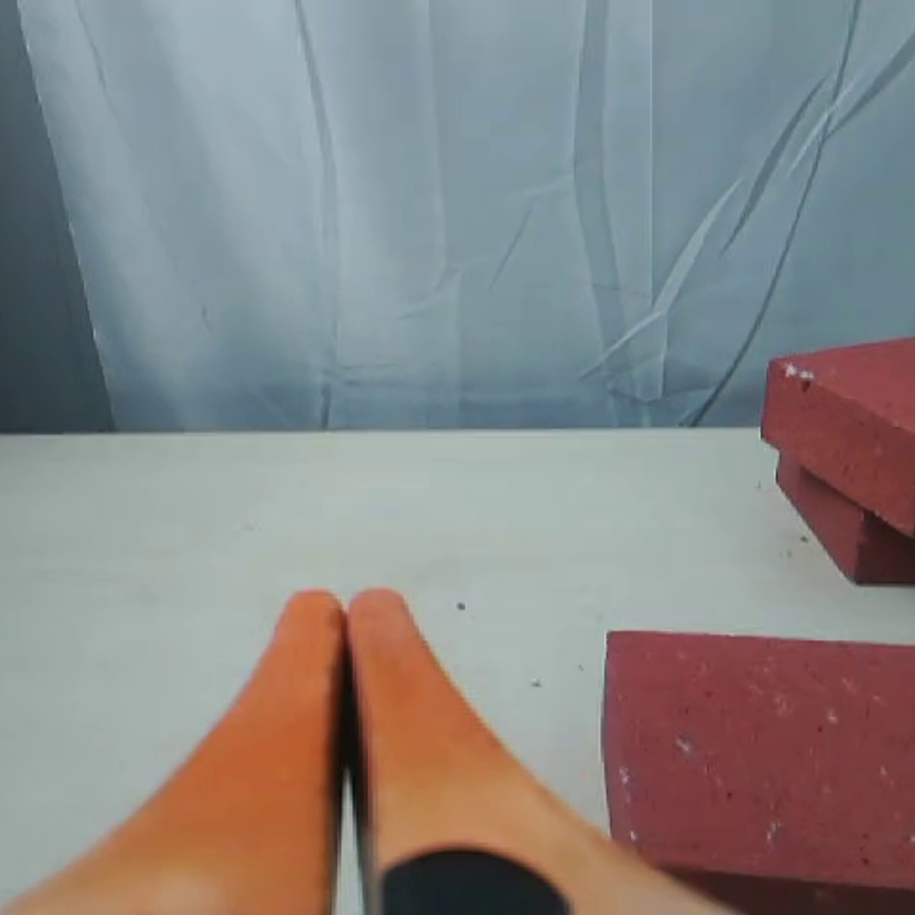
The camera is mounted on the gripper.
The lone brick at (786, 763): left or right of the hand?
Pretty sure it's right.
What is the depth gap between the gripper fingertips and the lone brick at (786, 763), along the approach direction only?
Estimated 15.7cm.
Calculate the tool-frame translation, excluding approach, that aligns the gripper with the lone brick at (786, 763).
It's 15.0cm right and 15.0cm down in the gripper's frame.
